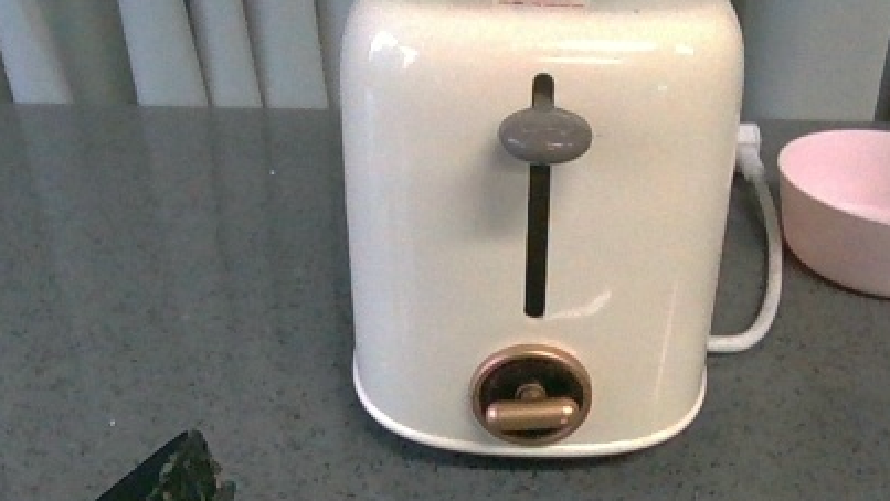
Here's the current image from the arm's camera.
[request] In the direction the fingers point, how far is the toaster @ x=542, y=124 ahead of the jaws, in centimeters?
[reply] 13.4 centimeters
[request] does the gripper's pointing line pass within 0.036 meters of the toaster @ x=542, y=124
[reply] Yes
